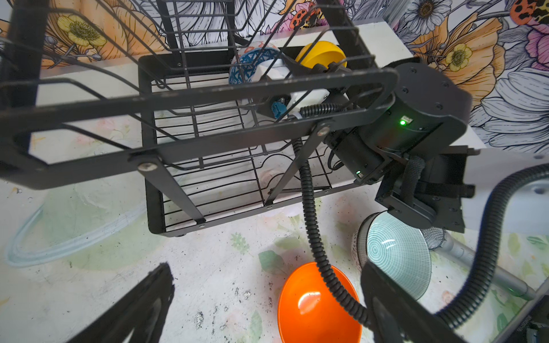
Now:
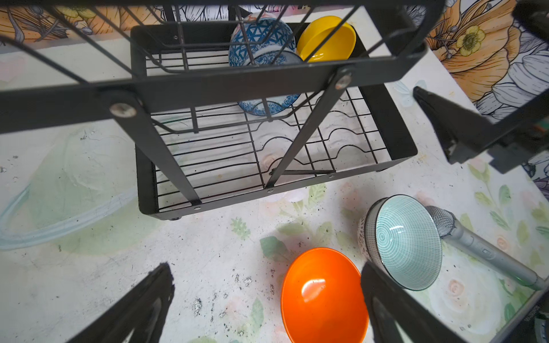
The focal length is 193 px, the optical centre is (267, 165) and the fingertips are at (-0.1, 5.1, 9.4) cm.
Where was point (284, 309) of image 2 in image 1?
[281, 321]
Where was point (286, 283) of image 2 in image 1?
[283, 296]
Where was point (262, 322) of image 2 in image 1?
[261, 334]
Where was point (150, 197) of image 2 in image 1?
[157, 216]
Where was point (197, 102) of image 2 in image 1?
[204, 153]
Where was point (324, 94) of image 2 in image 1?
[309, 137]
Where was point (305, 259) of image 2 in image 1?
[301, 272]
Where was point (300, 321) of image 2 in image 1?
[296, 333]
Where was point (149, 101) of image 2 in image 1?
[167, 157]
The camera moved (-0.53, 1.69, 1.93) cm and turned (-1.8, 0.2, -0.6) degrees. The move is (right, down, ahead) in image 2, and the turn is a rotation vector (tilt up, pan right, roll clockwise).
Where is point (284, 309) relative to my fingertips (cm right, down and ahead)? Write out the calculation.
Match in image 1: (281, 321)
Lens distortion: small
With the camera's turn undone = (281, 321) rotated by (1.8, -0.2, 0.6) degrees = (278, 311)
Disparity in x = 278 − 284 = -6 px, too small to triangulate
Depth by eye ≈ 22.6 cm
Right of the camera ≈ 1.9 cm
Down from the camera ≈ 15.8 cm
Offset = (right, down, depth) − fingertips = (1.9, 15.8, 22.6) − (-0.1, 5.1, 9.4) = (2.0, 10.7, 13.2) cm
Is that point where the fingertips would close? no
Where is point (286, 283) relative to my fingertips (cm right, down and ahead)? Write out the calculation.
Match in image 1: (283, 296)
Lens distortion: small
With the camera's turn undone = (283, 296) rotated by (1.8, -0.2, 0.6) degrees = (281, 287)
Disparity in x = 281 − 286 = -5 px, too small to triangulate
Depth by eye ≈ 23.5 cm
Right of the camera ≈ 2.2 cm
Down from the camera ≈ 13.6 cm
Offset = (right, down, depth) − fingertips = (2.2, 13.6, 23.5) − (-0.1, 5.1, 9.4) = (2.3, 8.5, 14.1) cm
Is that point where the fingertips would close? no
